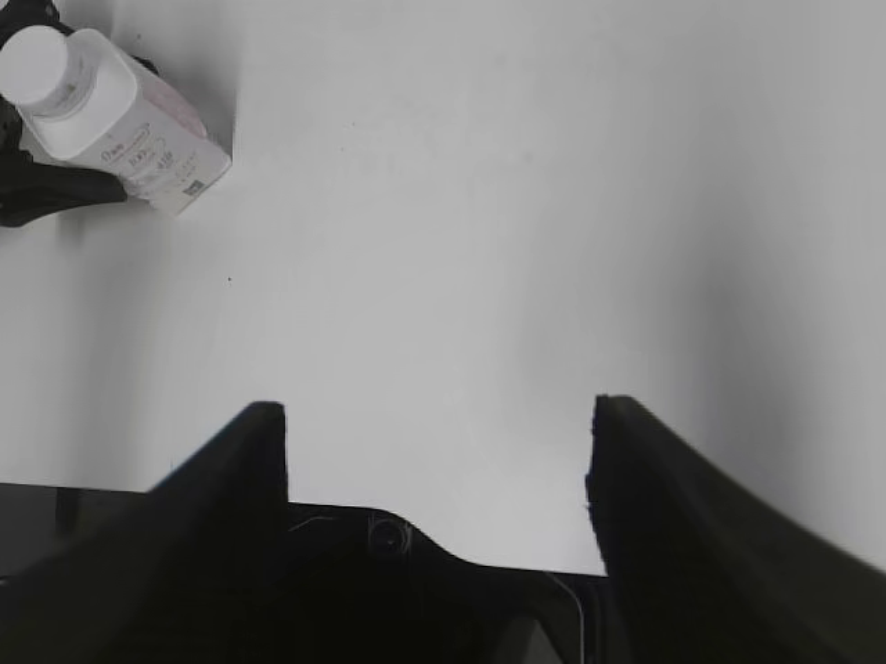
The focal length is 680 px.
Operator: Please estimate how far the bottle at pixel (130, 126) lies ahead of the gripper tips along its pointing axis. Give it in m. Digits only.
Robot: 0.24
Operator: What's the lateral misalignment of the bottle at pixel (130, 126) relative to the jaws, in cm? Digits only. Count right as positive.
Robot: -15
